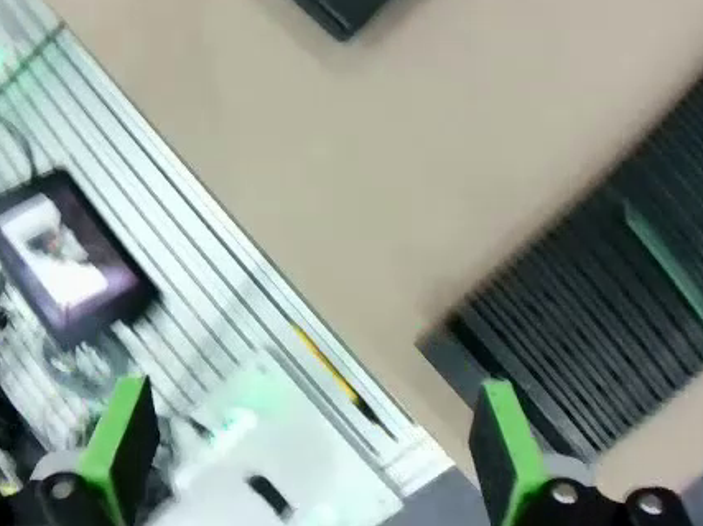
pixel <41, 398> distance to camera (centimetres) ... 78.1
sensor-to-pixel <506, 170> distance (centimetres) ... 45.2
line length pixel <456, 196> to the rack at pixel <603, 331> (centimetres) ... 15.9
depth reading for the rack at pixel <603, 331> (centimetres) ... 43.0
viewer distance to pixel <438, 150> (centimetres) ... 46.4
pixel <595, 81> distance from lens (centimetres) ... 42.3
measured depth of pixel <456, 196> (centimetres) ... 46.6
